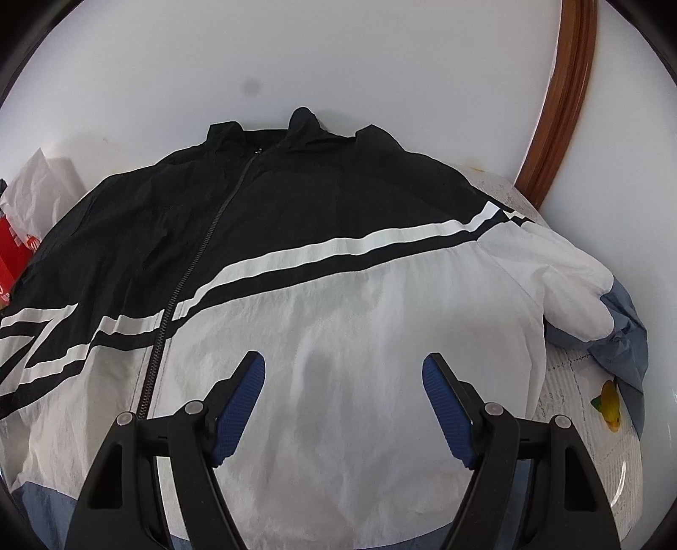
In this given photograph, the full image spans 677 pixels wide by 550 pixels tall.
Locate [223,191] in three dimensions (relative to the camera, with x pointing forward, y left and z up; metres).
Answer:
(0.277, 0.145, 0.113)

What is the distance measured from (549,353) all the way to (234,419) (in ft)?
0.830

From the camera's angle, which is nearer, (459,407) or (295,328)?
(459,407)

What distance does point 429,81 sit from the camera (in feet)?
0.991

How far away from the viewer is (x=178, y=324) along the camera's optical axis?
0.537 ft

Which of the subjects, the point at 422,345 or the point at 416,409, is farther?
the point at 422,345

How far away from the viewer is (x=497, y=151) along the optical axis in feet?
1.290

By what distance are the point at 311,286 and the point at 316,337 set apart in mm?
36

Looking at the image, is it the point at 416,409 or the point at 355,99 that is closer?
the point at 416,409

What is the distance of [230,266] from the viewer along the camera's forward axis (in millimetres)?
177

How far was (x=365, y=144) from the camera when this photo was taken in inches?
11.79

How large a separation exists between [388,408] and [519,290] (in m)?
0.129

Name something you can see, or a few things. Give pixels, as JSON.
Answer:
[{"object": "printed cover", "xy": [583, 406]}]

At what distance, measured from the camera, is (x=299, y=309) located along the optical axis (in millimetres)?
165

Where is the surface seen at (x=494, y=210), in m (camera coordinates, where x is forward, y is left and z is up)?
(0.211, -0.144, 0.071)

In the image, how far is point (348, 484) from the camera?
0.367 ft

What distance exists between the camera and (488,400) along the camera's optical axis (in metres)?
0.128

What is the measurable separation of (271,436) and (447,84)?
1.615ft
